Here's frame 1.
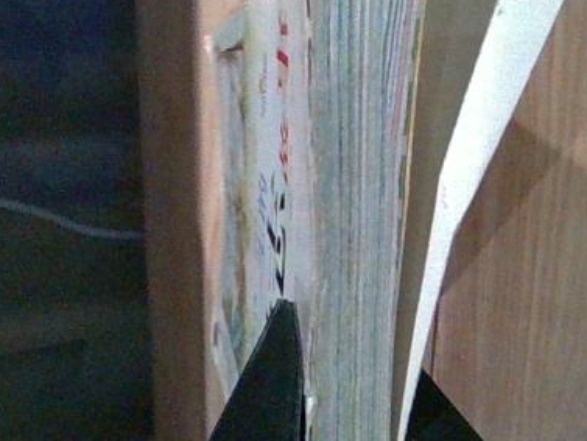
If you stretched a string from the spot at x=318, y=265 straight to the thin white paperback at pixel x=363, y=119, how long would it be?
17 mm.
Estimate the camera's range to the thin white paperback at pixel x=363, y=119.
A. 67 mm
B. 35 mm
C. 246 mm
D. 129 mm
A
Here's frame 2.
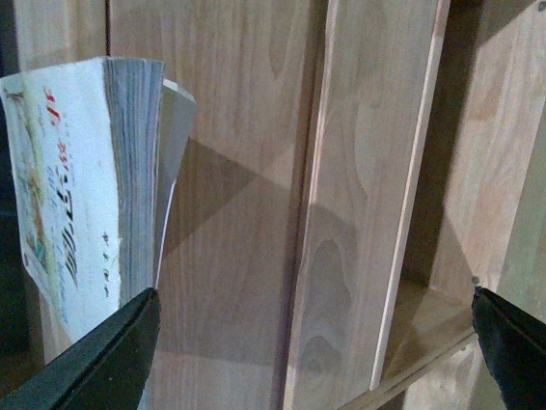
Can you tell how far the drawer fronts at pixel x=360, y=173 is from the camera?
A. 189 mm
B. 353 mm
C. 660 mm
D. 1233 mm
B
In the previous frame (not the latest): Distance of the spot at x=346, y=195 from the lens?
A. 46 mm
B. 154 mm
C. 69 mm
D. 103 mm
C
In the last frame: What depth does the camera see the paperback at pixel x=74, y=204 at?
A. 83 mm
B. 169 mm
B
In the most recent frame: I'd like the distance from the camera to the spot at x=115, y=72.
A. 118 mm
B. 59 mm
A
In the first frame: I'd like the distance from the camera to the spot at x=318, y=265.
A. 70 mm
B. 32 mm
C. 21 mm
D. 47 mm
A
